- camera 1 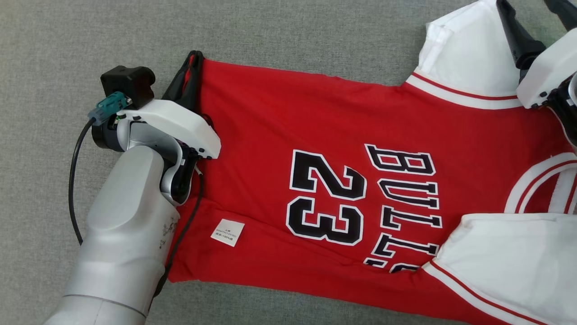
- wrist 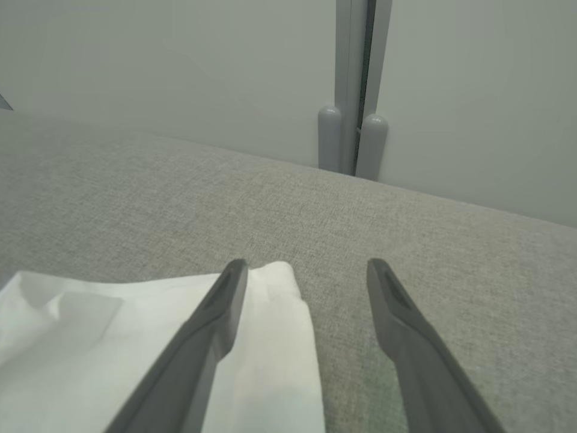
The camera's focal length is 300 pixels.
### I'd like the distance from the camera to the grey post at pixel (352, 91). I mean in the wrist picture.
17.7 inches

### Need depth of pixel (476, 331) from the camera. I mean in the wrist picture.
4.4 inches

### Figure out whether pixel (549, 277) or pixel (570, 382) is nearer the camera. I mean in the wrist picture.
Pixel (570, 382)

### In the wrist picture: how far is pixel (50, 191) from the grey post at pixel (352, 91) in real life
15.5 inches

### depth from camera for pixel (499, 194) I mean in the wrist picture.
17.6 inches

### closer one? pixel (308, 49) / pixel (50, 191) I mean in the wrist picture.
Pixel (50, 191)

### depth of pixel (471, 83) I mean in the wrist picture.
14.4 inches

